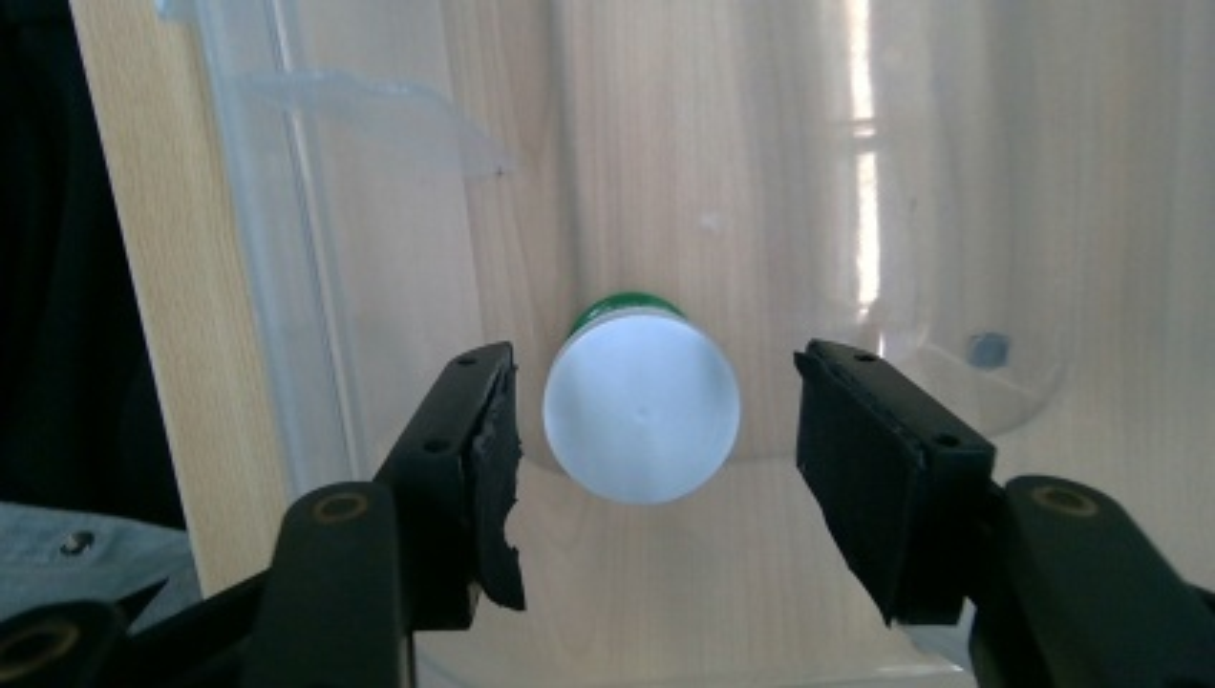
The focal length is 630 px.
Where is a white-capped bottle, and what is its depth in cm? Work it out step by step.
Pixel: (640, 402)
Edges: (554, 359), (731, 447)
Size in pixels = sqrt((731 - 554)^2 + (447 - 359)^2) = 198 px
Real size: about 4.0 cm
Distance from the camera = focal length * real size / size in pixels = 630 * 4.0 / 198 = 12.7 cm
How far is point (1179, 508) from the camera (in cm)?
19.3
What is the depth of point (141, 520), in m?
0.266
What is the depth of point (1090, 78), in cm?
17.0
